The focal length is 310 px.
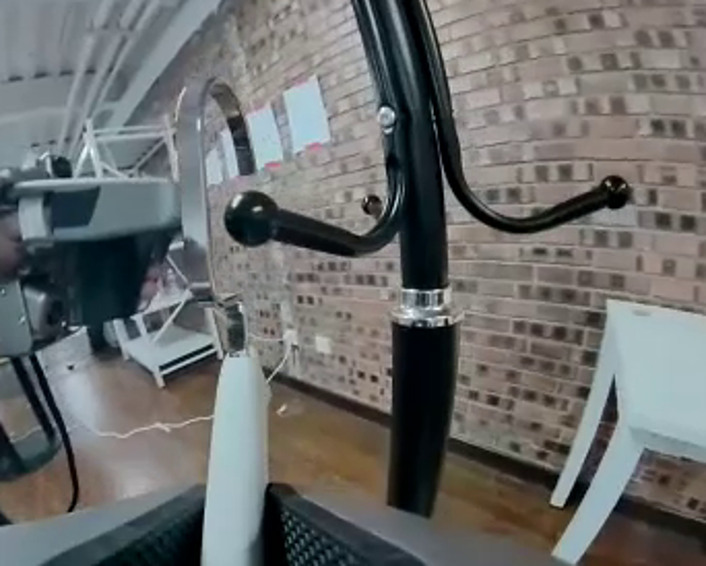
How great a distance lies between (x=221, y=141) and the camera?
1.723m

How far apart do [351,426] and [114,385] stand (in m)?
2.018

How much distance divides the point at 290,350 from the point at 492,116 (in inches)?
59.42

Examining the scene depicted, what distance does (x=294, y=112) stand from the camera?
1392mm

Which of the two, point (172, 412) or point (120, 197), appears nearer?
point (120, 197)

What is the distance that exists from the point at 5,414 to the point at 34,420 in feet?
1.783

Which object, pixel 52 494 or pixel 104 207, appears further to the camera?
pixel 52 494

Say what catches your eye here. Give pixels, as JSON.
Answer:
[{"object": "clothes hanger", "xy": [232, 401]}]

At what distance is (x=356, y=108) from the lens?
1.232 metres

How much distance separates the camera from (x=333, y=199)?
4.641 ft

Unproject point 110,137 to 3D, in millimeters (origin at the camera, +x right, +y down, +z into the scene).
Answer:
(-1567, -1108, 1670)

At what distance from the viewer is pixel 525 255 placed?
1037 millimetres

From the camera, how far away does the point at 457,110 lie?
1039mm

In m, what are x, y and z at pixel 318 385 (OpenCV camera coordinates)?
(-0.180, 0.592, 1.763)

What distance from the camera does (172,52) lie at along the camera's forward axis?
1.755m

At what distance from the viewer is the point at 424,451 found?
24.6cm

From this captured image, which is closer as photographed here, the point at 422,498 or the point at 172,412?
the point at 422,498

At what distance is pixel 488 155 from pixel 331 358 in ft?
3.829
